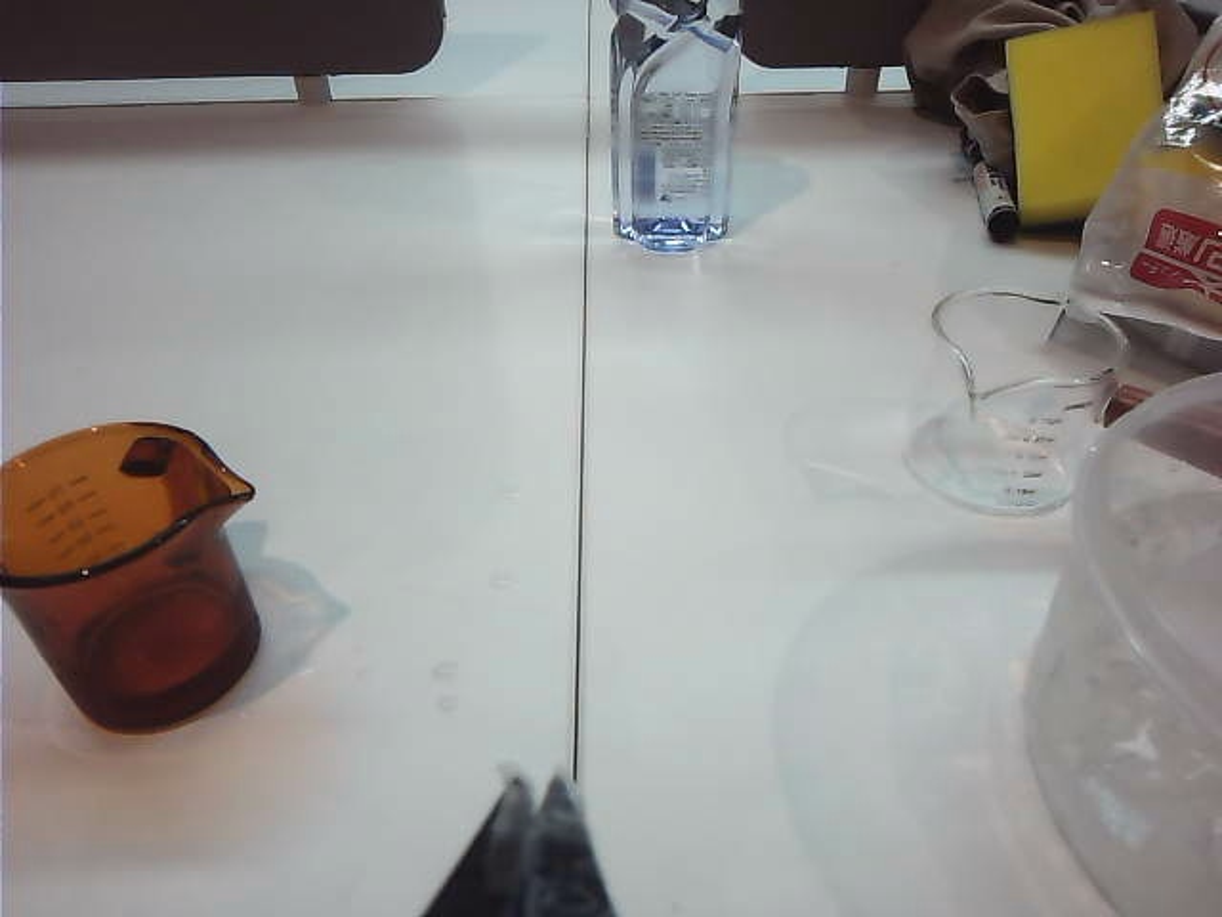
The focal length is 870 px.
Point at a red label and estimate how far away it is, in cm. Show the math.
Pixel: (1180, 256)
Endpoints: (1175, 287), (1191, 216)
Apparent size = √((1191 - 1175)² + (287 - 216)²) = 73 px
Physical size ≈ 2.7 cm
Distance = focal length × physical size / apparent size = 870 × 2.7 / 73 = 32.2 cm
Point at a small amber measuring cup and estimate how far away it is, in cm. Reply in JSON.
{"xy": [121, 577], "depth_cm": 19.5}
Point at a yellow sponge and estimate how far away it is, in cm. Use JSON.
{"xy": [1083, 81], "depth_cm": 43.8}
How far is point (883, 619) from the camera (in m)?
0.256
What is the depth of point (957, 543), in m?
0.281
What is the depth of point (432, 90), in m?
0.662
